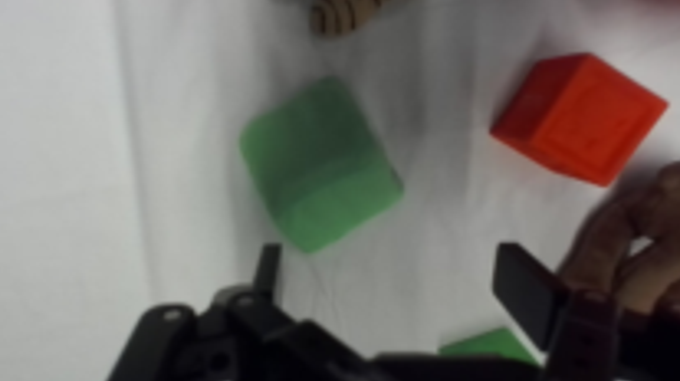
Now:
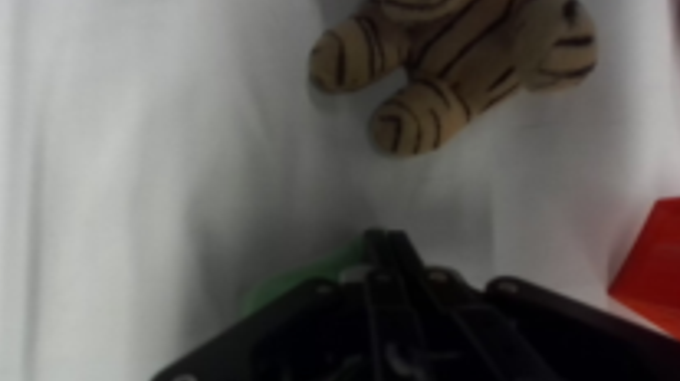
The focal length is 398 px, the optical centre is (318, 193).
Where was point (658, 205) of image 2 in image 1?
[536, 66]
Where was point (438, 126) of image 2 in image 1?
[352, 12]
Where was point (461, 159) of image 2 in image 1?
[382, 36]
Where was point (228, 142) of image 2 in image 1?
[209, 32]
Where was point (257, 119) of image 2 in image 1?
[229, 13]
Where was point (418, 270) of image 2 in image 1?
on the gripper
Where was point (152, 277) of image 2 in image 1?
[171, 130]
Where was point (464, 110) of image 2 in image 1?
out of view
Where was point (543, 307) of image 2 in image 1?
on the gripper
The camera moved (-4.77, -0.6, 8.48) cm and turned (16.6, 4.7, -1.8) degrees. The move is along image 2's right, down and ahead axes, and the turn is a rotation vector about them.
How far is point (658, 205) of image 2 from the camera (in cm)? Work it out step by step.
In image 1: (536, 66)
Lens distortion: small
Without the rotation = (536, 66) rotated by (-16.6, -4.7, 1.8) degrees = (489, 194)
Shift in x = 489 − 658 = -169 px
Pixels from centre = 489 − 318 = 171 px
Depth = (focal length × move right − pixels from centre × move ahead) / shift = (398 × (-4.77) − 171 × 8.48) / (-169) = (-1898.46 − 1450.08) / (-169) = -3348.54 / (-169) = 19.8 cm
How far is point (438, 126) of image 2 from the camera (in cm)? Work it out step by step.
In image 1: (352, 12)
Lens distortion: small
Without the rotation = (352, 12) rotated by (-16.6, -4.7, 1.8) degrees = (321, 139)
Shift in x = 321 − 438 = -117 px
Pixels from centre = 321 − 318 = 3 px
Depth = (focal length × move right − pixels from centre × move ahead) / shift = (398 × (-4.77) − 3 × 8.48) / (-117) = (-1898.46 − 25.44) / (-117) = -1923.9 / (-117) = 16.4 cm
